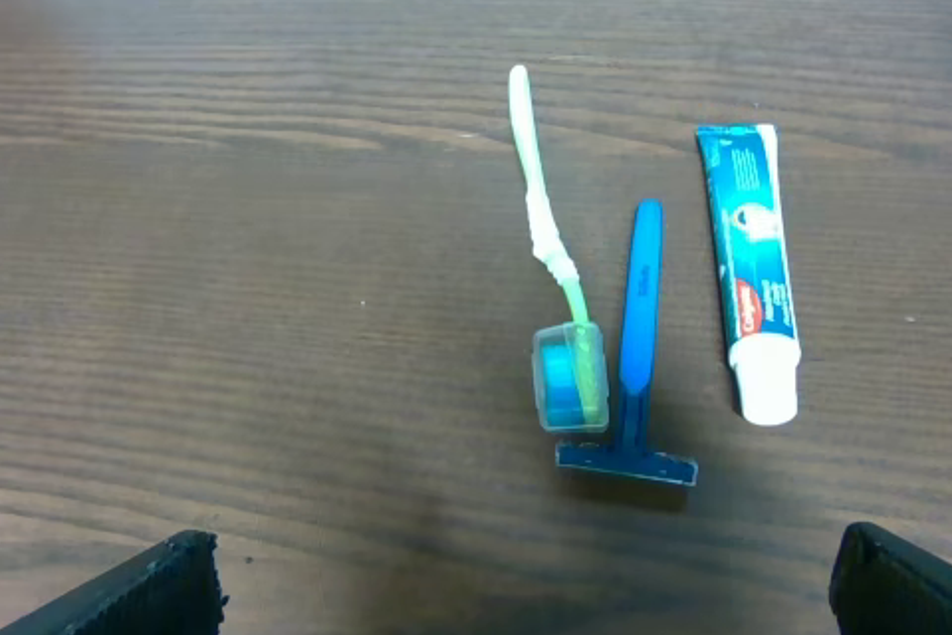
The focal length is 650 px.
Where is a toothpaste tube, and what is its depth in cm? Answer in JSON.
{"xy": [738, 145], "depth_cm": 25.5}
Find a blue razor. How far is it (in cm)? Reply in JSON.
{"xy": [623, 459], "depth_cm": 19.5}
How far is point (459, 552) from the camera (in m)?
0.192
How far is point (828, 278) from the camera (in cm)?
23.8
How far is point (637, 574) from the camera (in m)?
0.185
